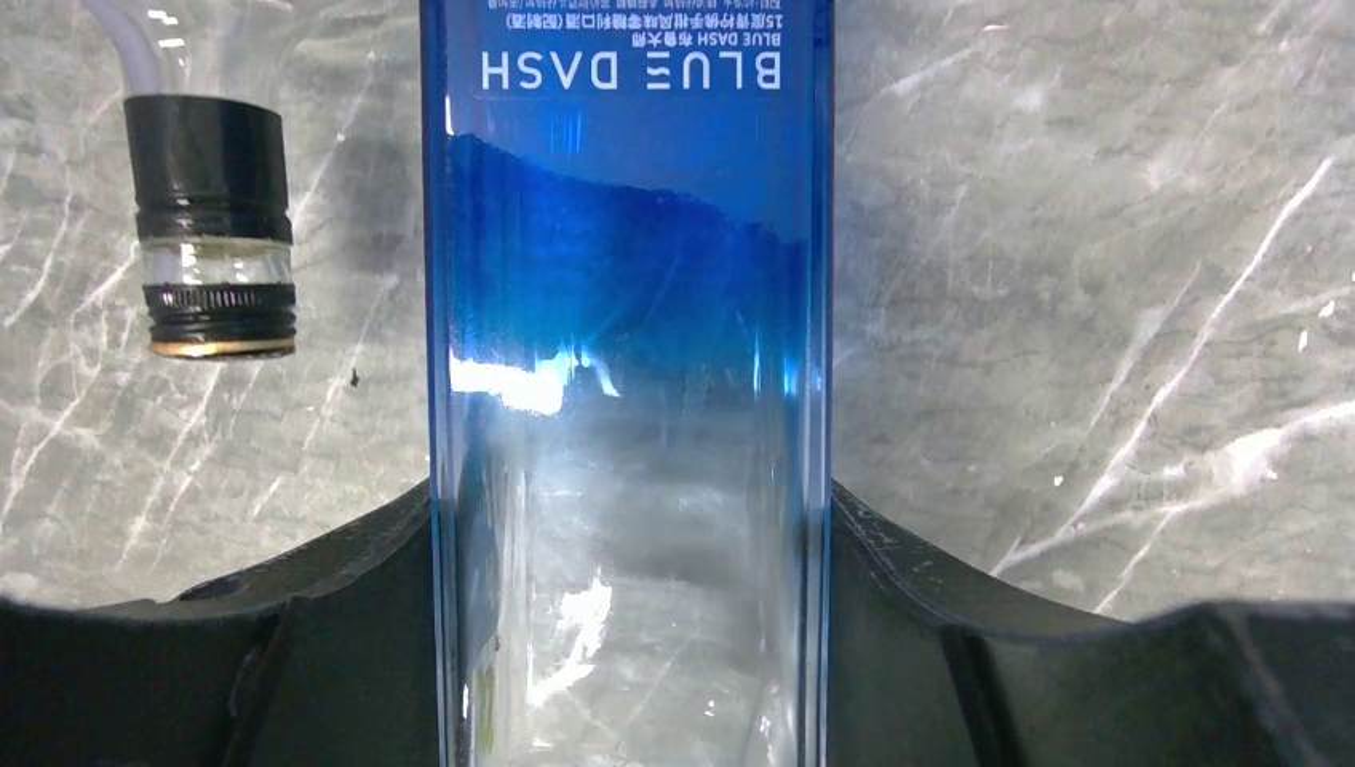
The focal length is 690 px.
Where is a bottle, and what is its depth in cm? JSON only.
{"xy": [628, 115], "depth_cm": 9.5}
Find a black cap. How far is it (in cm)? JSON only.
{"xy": [205, 143], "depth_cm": 14.2}
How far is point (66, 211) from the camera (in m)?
0.224
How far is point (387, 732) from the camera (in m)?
0.089
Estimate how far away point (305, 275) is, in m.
0.214
